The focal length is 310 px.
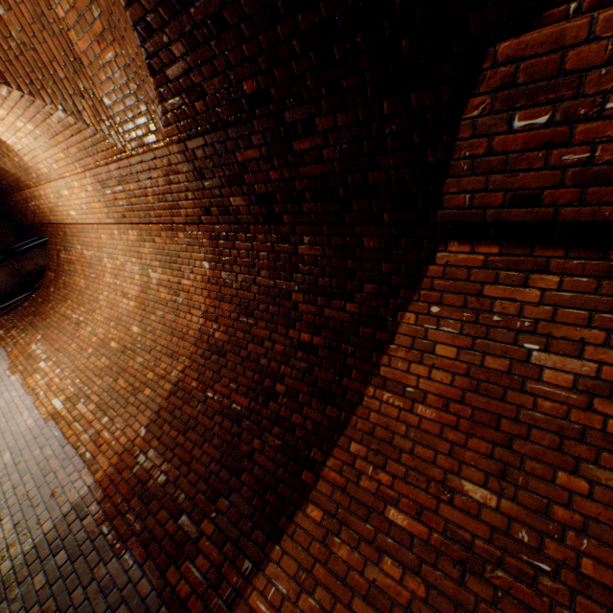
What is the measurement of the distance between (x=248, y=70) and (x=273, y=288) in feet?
5.96

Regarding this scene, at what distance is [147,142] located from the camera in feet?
11.1

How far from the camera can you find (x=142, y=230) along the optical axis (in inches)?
187

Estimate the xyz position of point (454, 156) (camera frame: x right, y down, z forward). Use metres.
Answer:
(0.80, -0.81, 1.65)

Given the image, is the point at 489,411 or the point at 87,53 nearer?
the point at 489,411

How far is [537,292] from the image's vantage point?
1.81m

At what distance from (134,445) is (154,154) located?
3237 mm

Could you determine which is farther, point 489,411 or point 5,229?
point 5,229

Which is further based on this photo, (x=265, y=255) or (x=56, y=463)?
(x=56, y=463)

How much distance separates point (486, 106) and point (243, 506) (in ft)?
10.5

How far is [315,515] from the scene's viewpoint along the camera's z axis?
2.36m

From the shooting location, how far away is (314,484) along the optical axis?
2.49 m

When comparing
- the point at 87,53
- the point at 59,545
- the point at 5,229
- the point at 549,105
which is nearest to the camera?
the point at 549,105

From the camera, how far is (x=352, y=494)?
232cm

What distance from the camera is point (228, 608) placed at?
7.01ft

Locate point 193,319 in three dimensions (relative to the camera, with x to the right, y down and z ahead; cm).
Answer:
(-152, 17, 414)

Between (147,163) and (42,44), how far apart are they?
156cm

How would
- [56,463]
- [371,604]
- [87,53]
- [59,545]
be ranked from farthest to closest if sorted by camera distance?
[56,463] → [87,53] → [59,545] → [371,604]

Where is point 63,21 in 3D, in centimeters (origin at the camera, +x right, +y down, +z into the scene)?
(-238, -280, 301)

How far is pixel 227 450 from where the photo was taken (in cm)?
303

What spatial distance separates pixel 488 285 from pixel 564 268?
380 millimetres

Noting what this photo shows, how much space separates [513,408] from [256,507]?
2118 mm

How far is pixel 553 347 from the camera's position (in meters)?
1.81
